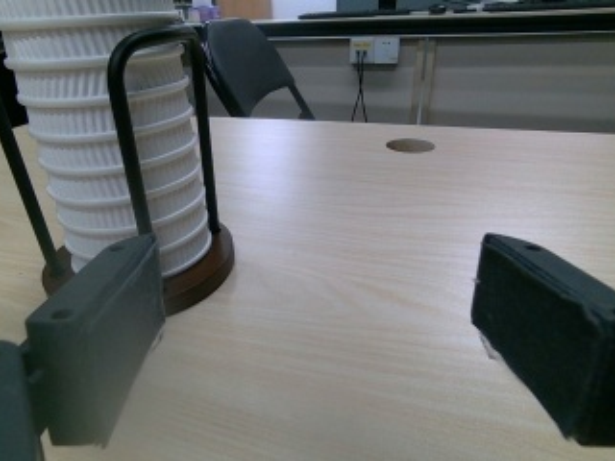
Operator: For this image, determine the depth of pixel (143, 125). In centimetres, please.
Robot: It's roughly 17.9 cm from the lens.
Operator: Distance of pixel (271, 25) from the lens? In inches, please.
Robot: About 61.2 in from the camera.
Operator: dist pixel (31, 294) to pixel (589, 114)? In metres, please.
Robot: 1.717 m or so.
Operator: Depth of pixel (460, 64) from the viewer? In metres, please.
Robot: The camera is 1.489 m from pixel (460, 64).
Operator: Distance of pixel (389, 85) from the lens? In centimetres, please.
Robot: The depth is 157.5 cm.
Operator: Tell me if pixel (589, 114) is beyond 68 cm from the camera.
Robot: Yes.
